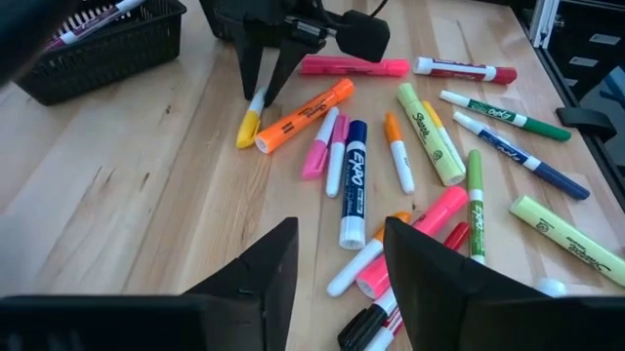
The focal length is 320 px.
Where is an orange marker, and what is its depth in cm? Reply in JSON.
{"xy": [291, 123], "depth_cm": 27.7}
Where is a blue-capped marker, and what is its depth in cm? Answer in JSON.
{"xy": [515, 152], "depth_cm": 29.5}
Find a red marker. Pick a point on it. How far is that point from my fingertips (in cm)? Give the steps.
Where the fingertips would meet: at (343, 233), depth ≈ 11.0 cm
Red marker: at (435, 67), depth ≈ 35.0 cm
Forward = object depth − fingertip depth = 35.0 − 11.0 = 24.0 cm
Right of the fingertips ≈ 12.4 cm
Down from the fingertips ≈ -14.2 cm
Straight-line distance = √(forward² + right² + down²) = √(24.0² + 12.4² + (-14.2)²) = 30.5 cm
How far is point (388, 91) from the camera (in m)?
0.34
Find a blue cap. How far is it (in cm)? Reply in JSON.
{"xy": [356, 136], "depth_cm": 27.3}
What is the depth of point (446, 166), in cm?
26.8
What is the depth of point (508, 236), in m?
0.25
